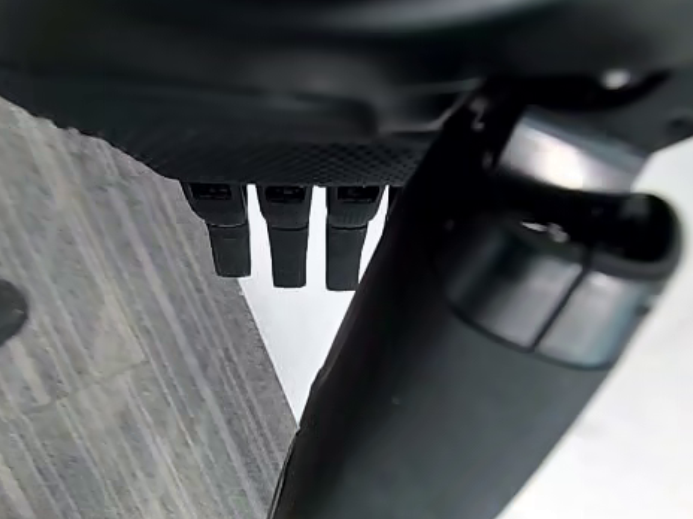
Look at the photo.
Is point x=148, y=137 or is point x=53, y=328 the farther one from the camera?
Point x=53, y=328.
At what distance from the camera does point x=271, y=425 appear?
~61.1 centimetres.
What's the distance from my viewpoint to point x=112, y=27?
~4.7 centimetres.
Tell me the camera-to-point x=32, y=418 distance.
~47.6 centimetres.
